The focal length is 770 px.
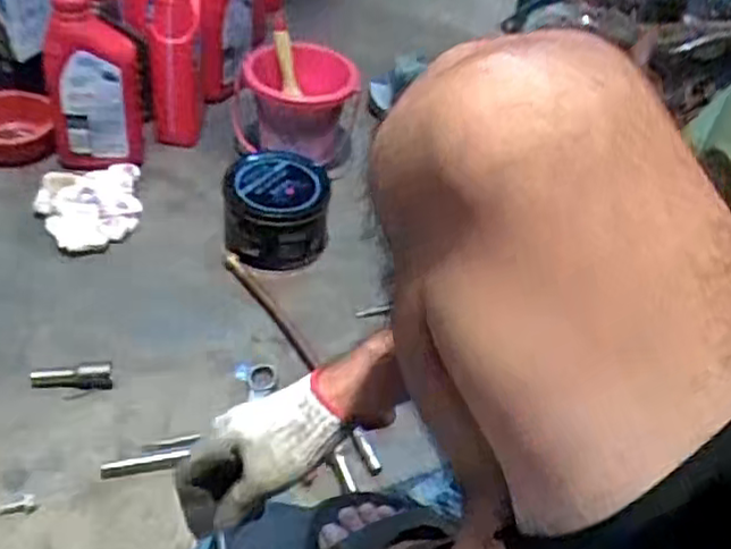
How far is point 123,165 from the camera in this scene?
1.066m

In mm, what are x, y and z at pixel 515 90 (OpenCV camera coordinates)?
(53, -66, 273)

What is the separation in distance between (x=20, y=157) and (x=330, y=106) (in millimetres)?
441

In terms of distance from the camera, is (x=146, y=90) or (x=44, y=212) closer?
(x=44, y=212)

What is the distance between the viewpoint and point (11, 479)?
71.1cm

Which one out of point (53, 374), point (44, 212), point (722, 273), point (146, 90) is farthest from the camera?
point (146, 90)

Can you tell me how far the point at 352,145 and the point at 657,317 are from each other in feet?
2.914

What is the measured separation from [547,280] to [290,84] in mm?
939

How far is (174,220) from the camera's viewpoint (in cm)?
105.4

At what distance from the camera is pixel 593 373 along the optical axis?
297mm

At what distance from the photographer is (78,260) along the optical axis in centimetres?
95.1

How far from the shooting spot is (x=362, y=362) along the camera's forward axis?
1.711 ft

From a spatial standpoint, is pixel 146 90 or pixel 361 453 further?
pixel 146 90

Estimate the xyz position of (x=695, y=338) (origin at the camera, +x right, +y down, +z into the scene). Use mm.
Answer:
(128, 25, 298)

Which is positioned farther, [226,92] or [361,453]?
[226,92]

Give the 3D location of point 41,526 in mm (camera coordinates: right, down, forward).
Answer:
(-287, 223, 680)

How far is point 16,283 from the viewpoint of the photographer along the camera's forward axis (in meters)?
0.885

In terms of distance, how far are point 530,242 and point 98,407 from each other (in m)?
0.625

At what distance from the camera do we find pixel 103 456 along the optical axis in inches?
29.20

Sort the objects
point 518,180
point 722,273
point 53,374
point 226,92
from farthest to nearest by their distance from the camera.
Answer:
point 226,92
point 53,374
point 722,273
point 518,180

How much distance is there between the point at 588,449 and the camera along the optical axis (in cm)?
30.8

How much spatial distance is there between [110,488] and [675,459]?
0.560 metres

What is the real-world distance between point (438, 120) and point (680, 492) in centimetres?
18.2
